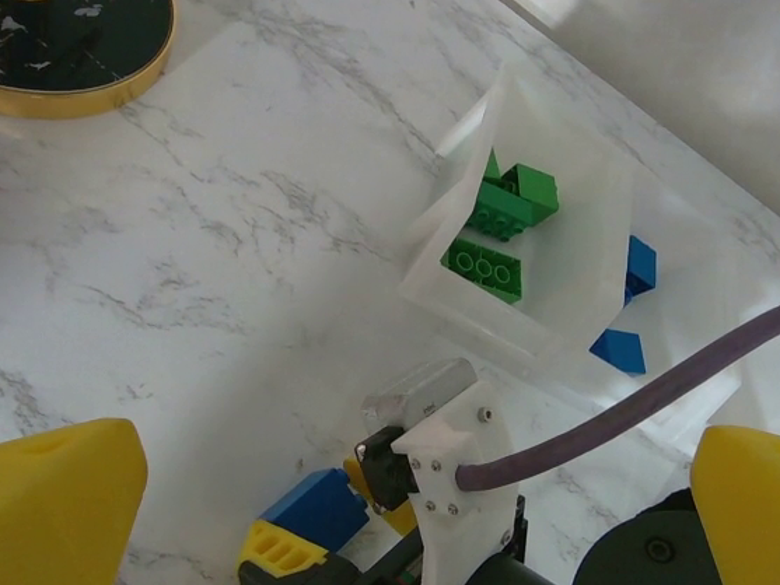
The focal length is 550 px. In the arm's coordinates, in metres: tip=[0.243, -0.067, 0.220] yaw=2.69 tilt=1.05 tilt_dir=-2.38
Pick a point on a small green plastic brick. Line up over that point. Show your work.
Small green plastic brick: at (500, 216)
Where the gripper would land: (186, 498)
Error right in the picture ≈ 0.177 m
Error up in the picture ≈ 0.197 m
Picture right, in the arm's axes = (cos(yaw), sin(yaw)) = (cos(2.69), sin(2.69)) = (-0.900, 0.436)
Picture up, in the arm's axes = (-sin(yaw), cos(yaw)) = (-0.436, -0.900)
Move = error right × picture right + error up × picture up = 0.177 × (-0.900, 0.436) + 0.197 × (-0.436, -0.900) = (-0.245, -0.100) m
Goal = tip + move = (0.243, -0.067) + (-0.245, -0.100) = (-0.002, -0.167) m
Distance to move = √((-0.245)² + (-0.100)²) = 0.265 m
Lined up already (within 0.02 m)? 0.265 ≥ 0.02, so no
